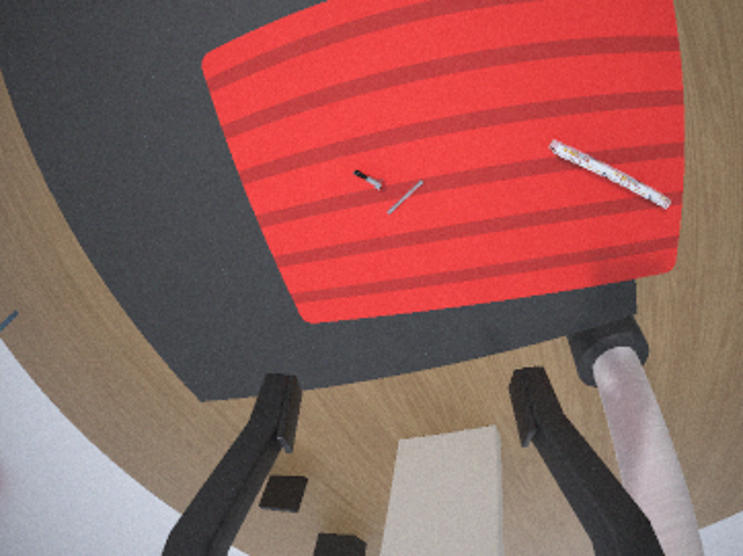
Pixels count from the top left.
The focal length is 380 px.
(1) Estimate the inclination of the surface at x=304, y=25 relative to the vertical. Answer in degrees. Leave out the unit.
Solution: 90
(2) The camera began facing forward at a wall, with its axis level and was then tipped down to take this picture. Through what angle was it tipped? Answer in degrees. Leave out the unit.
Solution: 54
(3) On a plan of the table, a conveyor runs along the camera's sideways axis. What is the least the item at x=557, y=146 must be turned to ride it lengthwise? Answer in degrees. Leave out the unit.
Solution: 14
